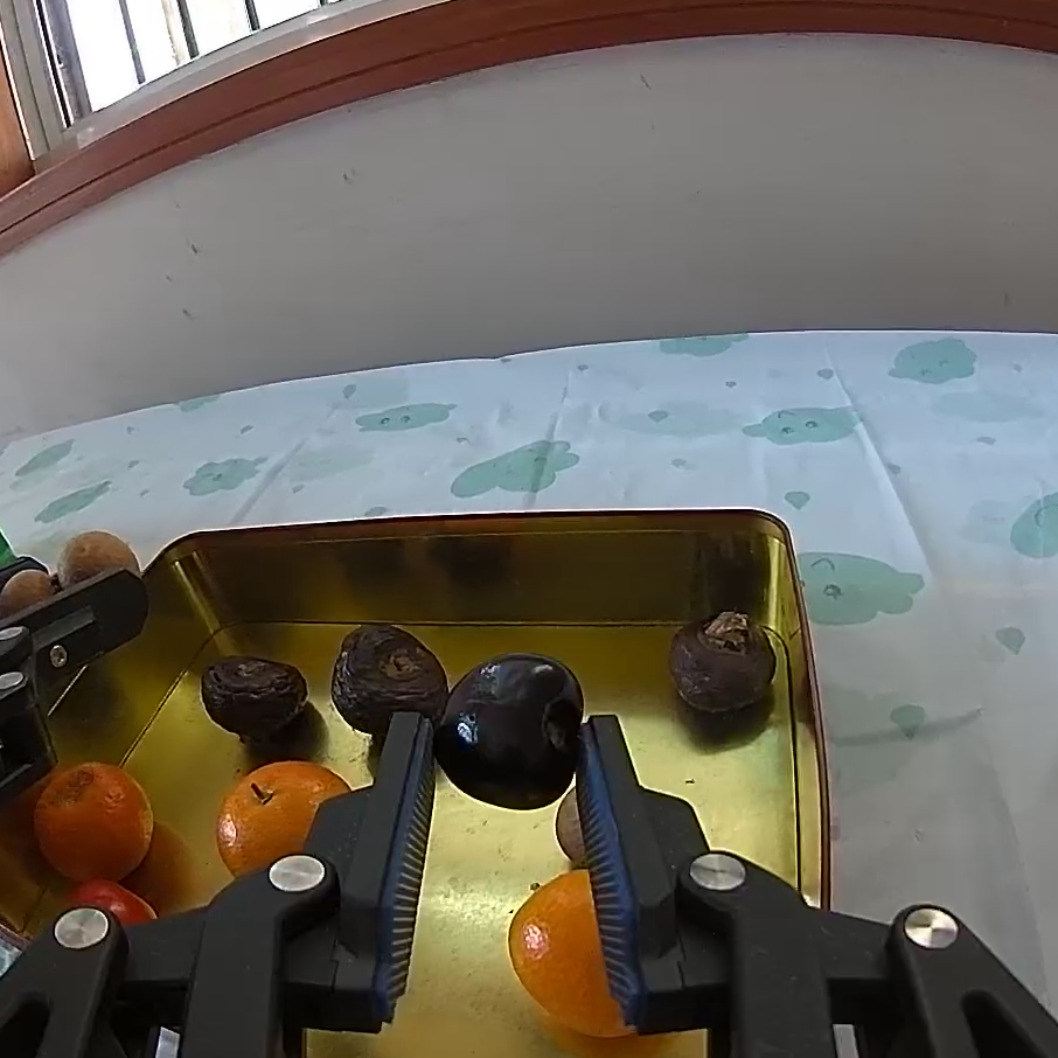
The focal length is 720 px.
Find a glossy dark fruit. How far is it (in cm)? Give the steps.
Location: (516, 731)
Opposite edges: (501, 807), (516, 653)
Apparent span = √((516 - 501)² + (807 - 653)²) = 155 px
Real span ≈ 2.7 cm
Distance = focal length × real span / apparent span = 720 × 2.7 / 155 = 12.5 cm
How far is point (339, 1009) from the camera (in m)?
0.064
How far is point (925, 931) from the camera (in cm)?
6.1
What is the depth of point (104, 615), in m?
0.159
